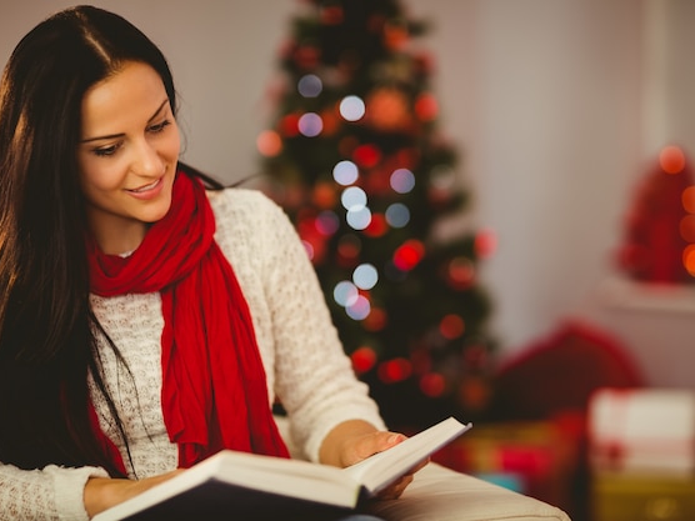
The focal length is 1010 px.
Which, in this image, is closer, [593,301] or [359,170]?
[359,170]

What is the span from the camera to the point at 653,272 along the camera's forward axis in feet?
11.2

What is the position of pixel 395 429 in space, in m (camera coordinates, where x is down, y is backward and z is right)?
(0.53, -3.16, 0.15)

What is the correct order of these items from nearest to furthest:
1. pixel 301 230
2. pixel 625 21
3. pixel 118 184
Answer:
pixel 118 184
pixel 301 230
pixel 625 21

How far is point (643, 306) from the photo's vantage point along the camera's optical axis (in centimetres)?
341

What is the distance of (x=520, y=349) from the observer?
3.79 meters

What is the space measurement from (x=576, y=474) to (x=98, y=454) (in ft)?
6.77

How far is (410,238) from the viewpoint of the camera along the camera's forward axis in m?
3.08

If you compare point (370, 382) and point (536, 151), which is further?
point (536, 151)

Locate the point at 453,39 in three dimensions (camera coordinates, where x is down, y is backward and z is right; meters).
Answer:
(-0.86, -3.91, 0.41)

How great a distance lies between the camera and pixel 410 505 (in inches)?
49.3

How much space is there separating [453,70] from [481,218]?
1.91 ft

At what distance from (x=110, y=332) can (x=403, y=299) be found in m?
1.79

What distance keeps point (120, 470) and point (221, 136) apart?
2191mm

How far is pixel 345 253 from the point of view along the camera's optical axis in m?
3.02

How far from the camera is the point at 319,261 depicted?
3.00 meters

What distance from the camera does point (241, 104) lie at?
3.45 meters

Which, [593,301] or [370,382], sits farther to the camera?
[593,301]

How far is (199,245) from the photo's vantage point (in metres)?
1.42

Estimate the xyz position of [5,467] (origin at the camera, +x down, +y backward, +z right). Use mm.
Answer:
(259, -1255, -426)

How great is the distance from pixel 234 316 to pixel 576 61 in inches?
103

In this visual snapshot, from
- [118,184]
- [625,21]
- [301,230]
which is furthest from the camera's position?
[625,21]

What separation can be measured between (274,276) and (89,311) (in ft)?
0.90
